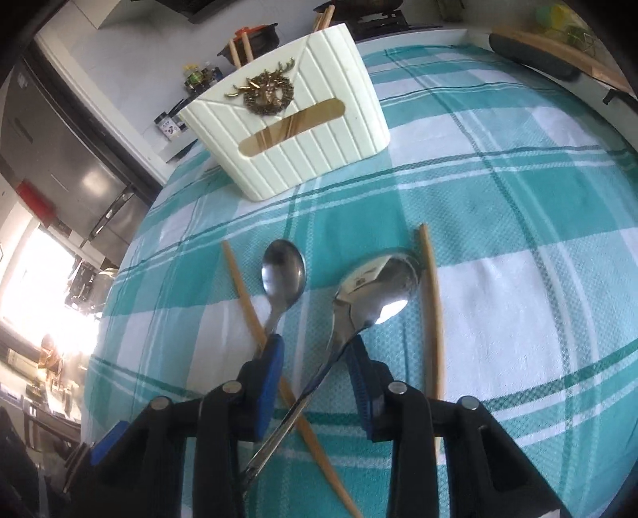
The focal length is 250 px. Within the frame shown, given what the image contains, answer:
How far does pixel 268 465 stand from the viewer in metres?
0.105

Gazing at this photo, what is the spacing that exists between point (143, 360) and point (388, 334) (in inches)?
9.41

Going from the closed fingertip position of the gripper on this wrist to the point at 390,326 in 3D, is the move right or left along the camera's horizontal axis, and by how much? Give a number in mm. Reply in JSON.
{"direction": "right", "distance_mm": 38}

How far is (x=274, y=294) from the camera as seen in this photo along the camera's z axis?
0.156m

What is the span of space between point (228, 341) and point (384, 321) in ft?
0.352

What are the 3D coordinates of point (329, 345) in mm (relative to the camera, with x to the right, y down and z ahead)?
(7, 37, 126)

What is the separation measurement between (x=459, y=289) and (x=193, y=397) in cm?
19.0

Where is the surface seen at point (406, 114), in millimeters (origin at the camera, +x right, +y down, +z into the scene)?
(102, -179, 214)

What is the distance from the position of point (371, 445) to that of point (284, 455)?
0.048 meters

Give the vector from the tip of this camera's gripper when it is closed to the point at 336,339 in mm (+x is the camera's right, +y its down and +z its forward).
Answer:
(10, -5, -11)

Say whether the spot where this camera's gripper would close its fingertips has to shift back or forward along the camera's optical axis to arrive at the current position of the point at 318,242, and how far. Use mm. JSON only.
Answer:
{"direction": "forward", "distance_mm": 43}

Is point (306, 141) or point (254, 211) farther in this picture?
point (254, 211)

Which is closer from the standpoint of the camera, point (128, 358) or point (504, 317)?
point (504, 317)

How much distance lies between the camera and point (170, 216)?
0.353 meters

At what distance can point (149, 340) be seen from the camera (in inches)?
8.24

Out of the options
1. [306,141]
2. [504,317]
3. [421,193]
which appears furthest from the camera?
[306,141]

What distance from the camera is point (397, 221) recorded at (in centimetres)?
15.2

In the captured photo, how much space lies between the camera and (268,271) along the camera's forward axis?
15.5 centimetres

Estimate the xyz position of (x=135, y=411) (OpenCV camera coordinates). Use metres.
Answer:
(-0.183, 0.138, 0.170)

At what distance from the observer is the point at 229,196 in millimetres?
277

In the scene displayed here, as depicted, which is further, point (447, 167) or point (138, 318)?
point (138, 318)

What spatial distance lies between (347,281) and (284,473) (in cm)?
11.4

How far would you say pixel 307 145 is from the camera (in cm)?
18.7

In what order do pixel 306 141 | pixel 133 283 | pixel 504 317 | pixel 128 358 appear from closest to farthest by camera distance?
pixel 504 317 < pixel 306 141 < pixel 128 358 < pixel 133 283

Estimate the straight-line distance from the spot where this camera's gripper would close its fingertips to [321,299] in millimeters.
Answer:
30

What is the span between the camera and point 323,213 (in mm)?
186

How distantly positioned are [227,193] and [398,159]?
0.209 metres
